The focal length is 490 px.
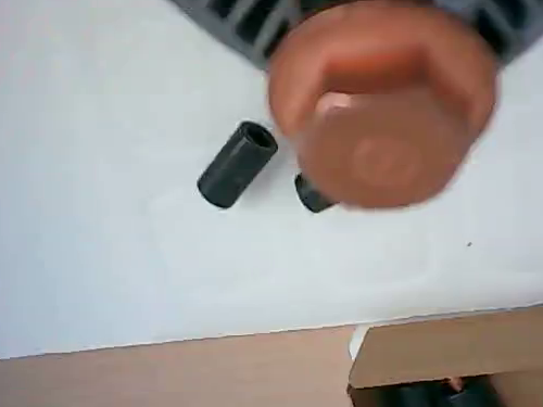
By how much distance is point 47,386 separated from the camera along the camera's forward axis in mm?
317

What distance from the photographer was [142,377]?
332mm

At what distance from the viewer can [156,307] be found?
1.097ft

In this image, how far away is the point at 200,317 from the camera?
0.336 m

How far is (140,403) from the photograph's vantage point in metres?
0.325

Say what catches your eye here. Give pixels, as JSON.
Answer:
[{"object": "copper bolt", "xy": [383, 102]}]

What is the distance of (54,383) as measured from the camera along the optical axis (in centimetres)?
31.9

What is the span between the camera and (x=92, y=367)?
1.076 ft

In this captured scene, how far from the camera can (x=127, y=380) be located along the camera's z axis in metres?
0.329
